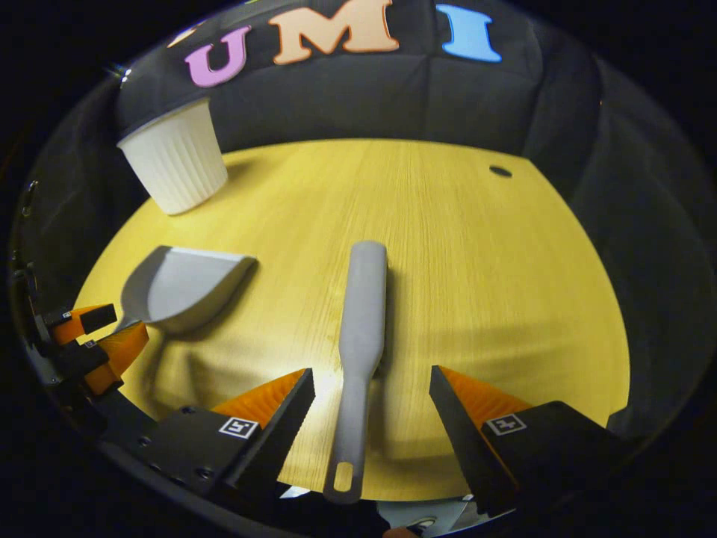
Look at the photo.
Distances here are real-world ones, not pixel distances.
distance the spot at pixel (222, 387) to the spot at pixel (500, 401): 207 millimetres
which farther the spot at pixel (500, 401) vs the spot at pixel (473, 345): the spot at pixel (473, 345)
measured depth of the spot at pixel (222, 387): 164 millimetres
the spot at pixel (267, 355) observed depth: 185 millimetres
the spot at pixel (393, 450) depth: 131 millimetres
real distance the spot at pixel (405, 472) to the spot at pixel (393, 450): 26 millimetres
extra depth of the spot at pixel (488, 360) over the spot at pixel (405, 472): 56 millimetres
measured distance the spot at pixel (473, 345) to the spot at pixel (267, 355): 176 millimetres
